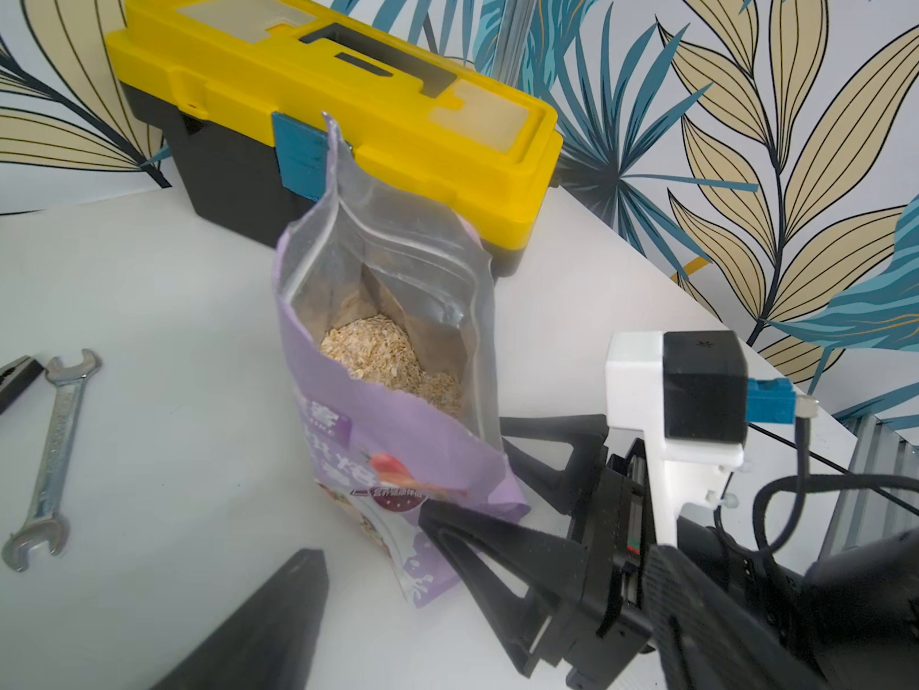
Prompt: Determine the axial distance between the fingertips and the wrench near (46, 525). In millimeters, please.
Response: Around 105 mm forward.

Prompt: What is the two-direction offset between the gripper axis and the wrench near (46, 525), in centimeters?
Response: You'd move 27 cm to the left and 12 cm down.

